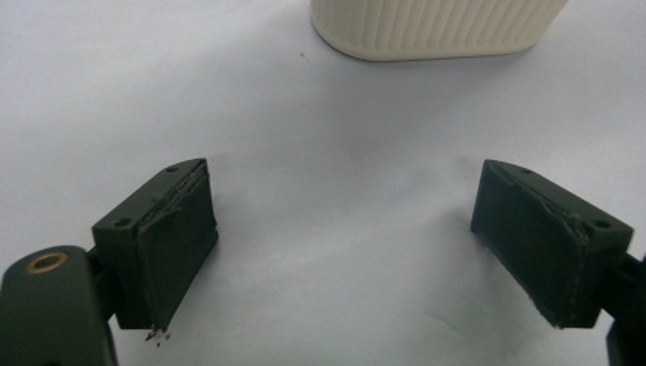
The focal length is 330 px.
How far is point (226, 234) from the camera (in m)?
0.102
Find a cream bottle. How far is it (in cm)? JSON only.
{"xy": [434, 26], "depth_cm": 11.9}
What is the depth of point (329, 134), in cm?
11.7
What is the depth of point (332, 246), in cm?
10.1
